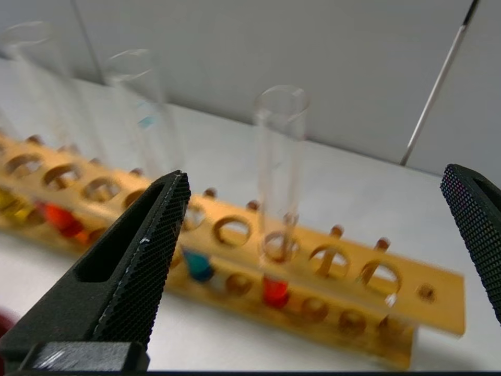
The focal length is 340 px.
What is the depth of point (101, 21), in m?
0.381
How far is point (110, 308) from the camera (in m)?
0.072
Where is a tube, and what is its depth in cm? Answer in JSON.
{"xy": [130, 73], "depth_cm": 12.1}
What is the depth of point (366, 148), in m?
0.384
